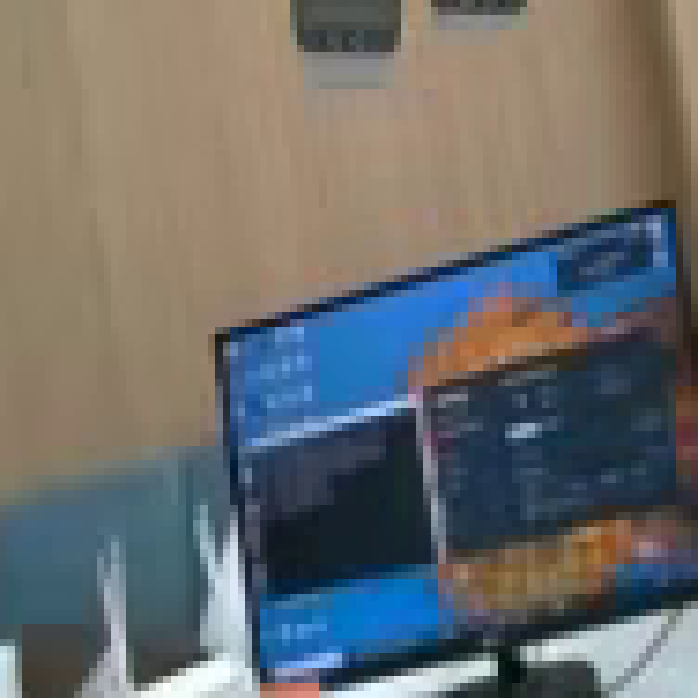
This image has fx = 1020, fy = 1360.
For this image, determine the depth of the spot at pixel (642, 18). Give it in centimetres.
273.5
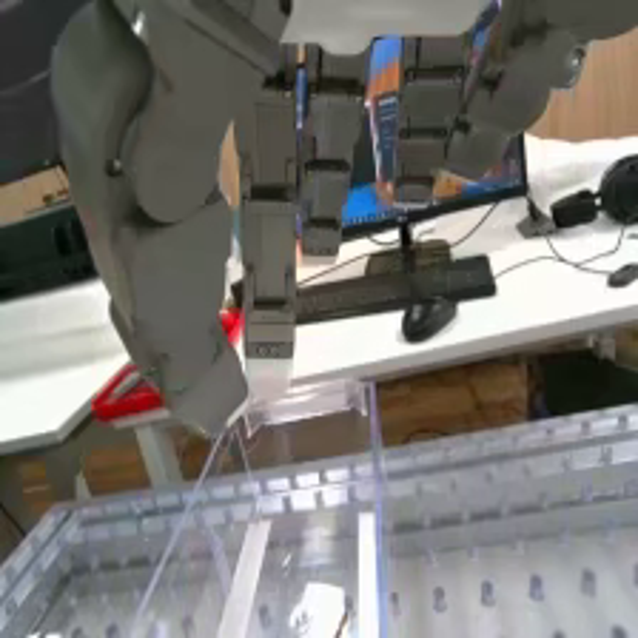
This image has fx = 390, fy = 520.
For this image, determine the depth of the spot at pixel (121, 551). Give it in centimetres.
30.5
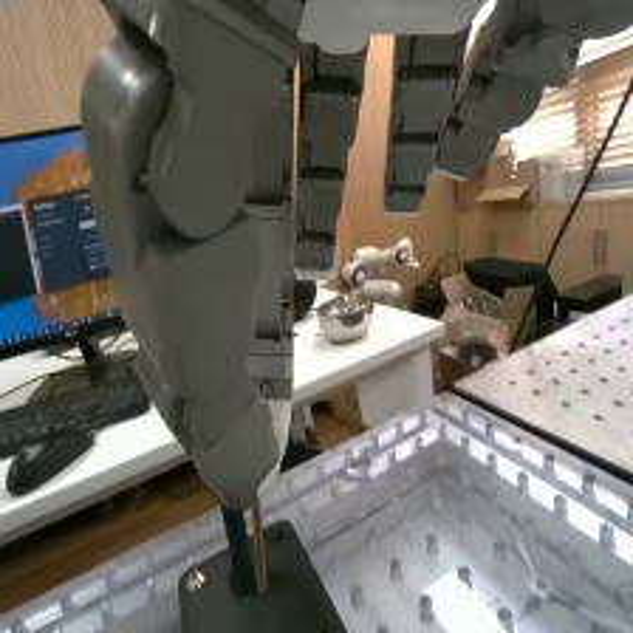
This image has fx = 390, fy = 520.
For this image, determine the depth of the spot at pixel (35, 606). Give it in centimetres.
23.7
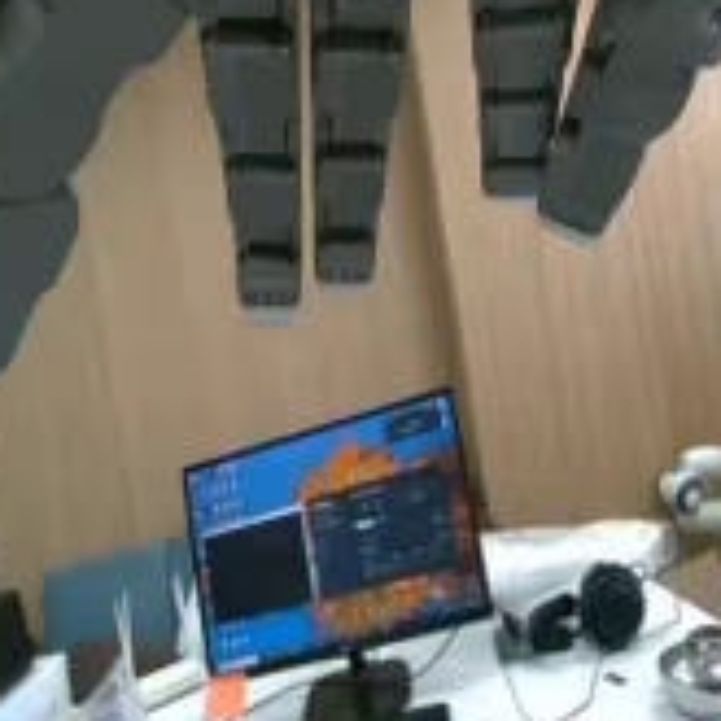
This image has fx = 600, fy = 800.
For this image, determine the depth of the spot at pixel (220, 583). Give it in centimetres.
114.2
